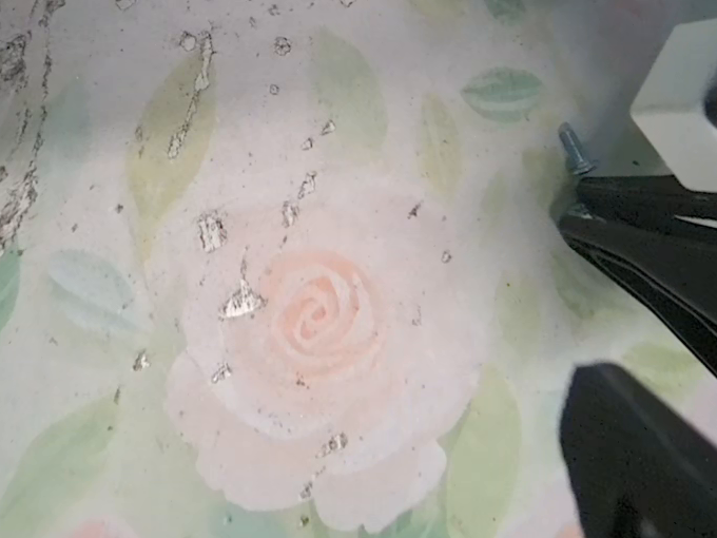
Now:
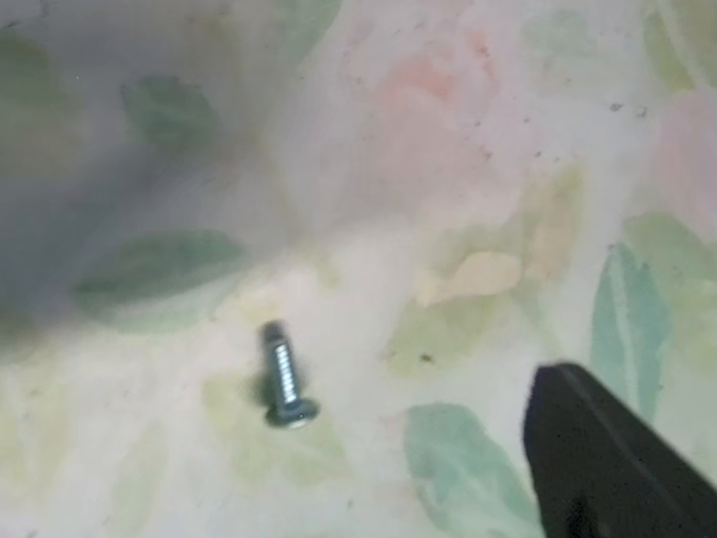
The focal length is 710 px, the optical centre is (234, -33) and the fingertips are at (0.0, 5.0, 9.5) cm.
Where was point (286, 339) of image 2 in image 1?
[572, 133]
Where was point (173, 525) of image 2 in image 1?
[510, 228]
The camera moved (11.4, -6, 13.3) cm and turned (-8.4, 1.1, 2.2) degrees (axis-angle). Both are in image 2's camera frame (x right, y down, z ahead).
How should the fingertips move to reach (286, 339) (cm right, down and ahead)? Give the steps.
In image 1: (572, 133)
Lens distortion: small
With the camera's turn undone = (572, 133) rotated by (8.4, -1.1, -2.2) degrees = (552, 13)
Disparity in y = 13 − 339 = -326 px
Pixels from centre = 13 − (-33) = 46 px
Depth = (focal length × move down − pixels from centre × move ahead) ÷ disparity = (710 × (-6) − 46 × 13.3) ÷ (-326) = (-4260 − 611.8) ÷ (-326) = -4871.8 ÷ (-326) = 14.9 cm
Right of the camera ≈ 1.1 cm
Down from the camera ≈ 7.3 cm
Offset = (right, down, depth) − fingertips = (1.1, 7.3, 14.9) − (0.0, 5.0, 9.5) = (1.1, 2.3, 5.4) cm
Between the fingers? no
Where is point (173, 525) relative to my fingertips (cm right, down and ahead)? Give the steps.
In image 1: (510, 228)
Lens distortion: small
With the camera's turn undone = (510, 228) rotated by (8.4, -1.1, -2.2) degrees = (491, 104)
Disparity in y = 104 − 525 = -421 px
Pixels from centre = 104 − (-33) = 137 px
Depth = (focal length × move down − pixels from centre × move ahead) ÷ disparity = (710 × (-6) − 137 × 13.3) ÷ (-421) = (-4260 − 1822.1) ÷ (-421) = -6082.1 ÷ (-421) = 14.4 cm
Right of the camera ≈ -1.2 cm
Down from the camera ≈ 10.6 cm
Offset = (right, down, depth) − fingertips = (-1.2, 10.6, 14.4) − (0.0, 5.0, 9.5) = (-1.2, 5.6, 4.9) cm
Between the fingers? no
